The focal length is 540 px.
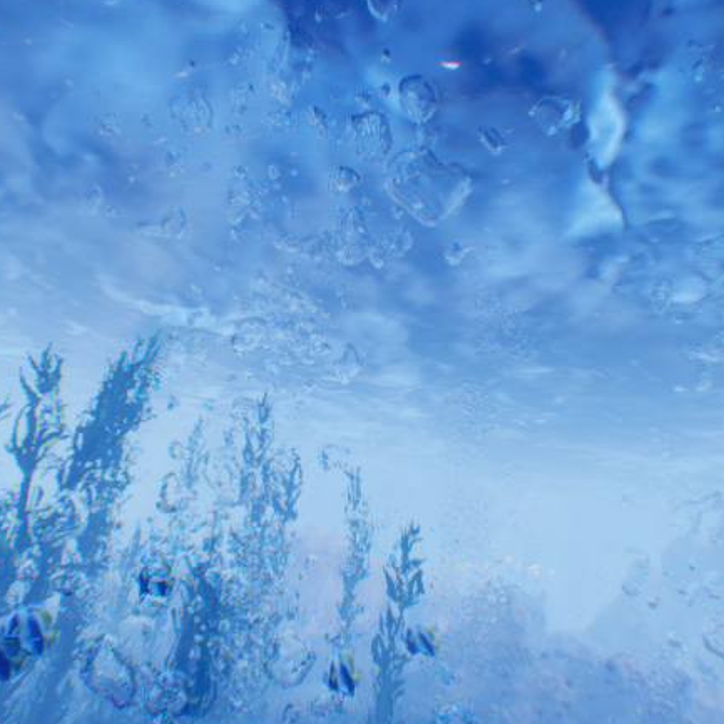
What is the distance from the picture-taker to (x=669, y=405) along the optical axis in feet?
75.4

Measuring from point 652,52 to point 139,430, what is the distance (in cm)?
5832

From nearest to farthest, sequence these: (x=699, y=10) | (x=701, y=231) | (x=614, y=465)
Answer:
(x=699, y=10) → (x=701, y=231) → (x=614, y=465)

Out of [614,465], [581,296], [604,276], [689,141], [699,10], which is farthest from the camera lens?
[614,465]

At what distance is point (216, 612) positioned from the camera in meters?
8.34

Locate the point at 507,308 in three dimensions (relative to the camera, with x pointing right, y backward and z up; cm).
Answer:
(439, -1622, 162)

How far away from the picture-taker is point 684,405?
893 inches

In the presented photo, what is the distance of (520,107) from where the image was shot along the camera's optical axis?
8.93 meters

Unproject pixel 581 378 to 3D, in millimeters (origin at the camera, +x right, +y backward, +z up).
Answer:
(8686, -21320, -660)

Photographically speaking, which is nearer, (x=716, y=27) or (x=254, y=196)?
(x=716, y=27)

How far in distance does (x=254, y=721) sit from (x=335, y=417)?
23187mm

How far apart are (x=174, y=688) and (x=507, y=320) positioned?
13548 millimetres

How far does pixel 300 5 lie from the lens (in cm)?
772

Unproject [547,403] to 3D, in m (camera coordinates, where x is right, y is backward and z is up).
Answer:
(8.77, -25.36, -1.97)

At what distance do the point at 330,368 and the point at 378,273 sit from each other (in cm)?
1029

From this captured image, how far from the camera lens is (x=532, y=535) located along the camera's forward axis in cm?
6222

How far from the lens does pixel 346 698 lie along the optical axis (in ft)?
56.2

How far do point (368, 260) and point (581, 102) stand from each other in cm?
690

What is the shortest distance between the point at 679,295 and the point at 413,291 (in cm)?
700

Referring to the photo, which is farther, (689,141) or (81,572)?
(81,572)

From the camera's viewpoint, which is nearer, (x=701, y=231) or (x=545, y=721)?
(x=701, y=231)

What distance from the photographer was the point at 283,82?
358 inches

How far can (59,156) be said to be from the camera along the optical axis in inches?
472
